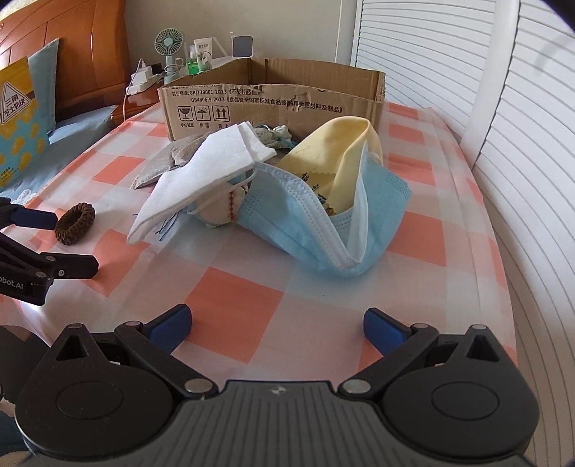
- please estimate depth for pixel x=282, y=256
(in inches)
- about 7.5 inches
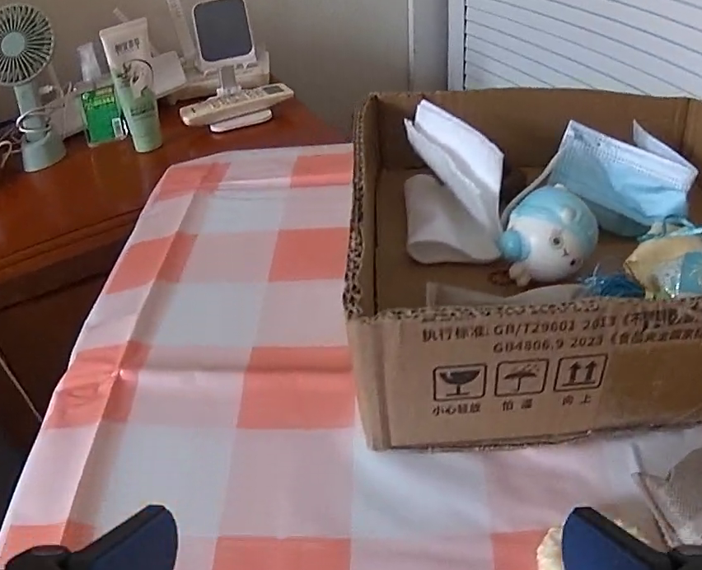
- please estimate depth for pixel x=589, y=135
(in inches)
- about 14.1 inches
